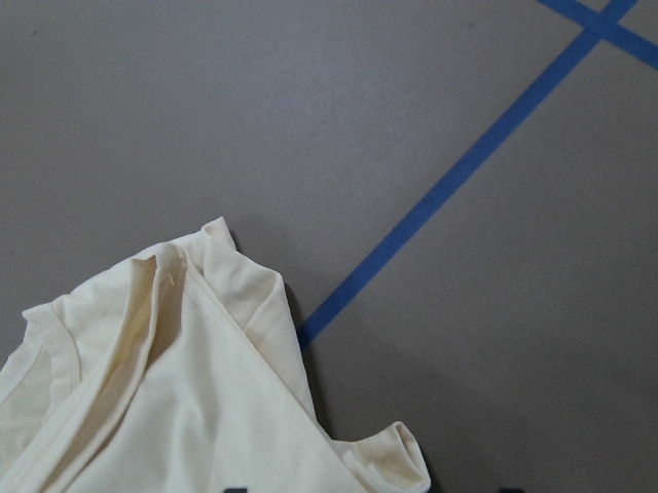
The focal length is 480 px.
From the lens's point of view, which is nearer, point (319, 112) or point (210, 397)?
point (210, 397)

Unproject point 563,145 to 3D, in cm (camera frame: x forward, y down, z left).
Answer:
(22.4, -4.7, -11.0)

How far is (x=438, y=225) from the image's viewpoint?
233 mm

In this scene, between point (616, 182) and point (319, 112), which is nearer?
point (616, 182)

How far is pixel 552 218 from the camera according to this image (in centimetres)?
21.8

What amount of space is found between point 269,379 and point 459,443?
0.088 meters

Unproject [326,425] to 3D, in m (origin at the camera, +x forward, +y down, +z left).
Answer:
(0.227, 0.087, 0.002)

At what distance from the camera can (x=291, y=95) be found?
277 mm

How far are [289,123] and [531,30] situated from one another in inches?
5.34

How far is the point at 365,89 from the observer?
0.263 m

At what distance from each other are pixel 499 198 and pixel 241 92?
0.538 ft

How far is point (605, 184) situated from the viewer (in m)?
0.215

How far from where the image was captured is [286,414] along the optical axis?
0.690ft

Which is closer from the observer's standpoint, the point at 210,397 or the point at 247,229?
the point at 210,397

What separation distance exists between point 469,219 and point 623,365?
89 mm

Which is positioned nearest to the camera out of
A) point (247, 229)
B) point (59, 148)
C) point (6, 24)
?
point (247, 229)

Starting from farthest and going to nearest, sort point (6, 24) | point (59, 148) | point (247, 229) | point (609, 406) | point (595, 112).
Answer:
point (6, 24) > point (59, 148) > point (247, 229) > point (595, 112) > point (609, 406)

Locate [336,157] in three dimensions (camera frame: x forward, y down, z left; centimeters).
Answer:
(25.9, -4.8, -0.3)

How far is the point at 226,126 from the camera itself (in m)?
0.286

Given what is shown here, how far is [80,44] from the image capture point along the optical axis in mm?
343

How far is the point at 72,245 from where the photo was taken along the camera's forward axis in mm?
301

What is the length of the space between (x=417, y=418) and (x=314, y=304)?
2.90 inches

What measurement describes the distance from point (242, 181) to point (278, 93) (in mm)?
57
